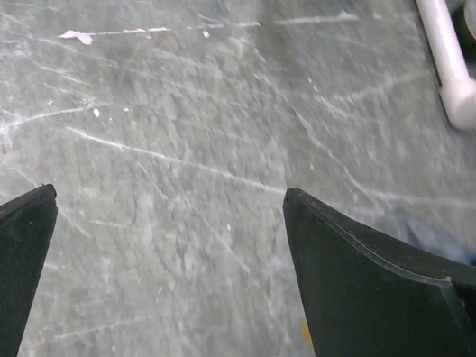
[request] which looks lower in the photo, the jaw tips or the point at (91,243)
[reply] the point at (91,243)
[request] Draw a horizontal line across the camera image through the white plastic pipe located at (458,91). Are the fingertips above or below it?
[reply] below
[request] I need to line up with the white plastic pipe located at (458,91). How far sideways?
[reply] 29.3 centimetres right
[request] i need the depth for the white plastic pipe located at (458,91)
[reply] roughly 40.6 centimetres
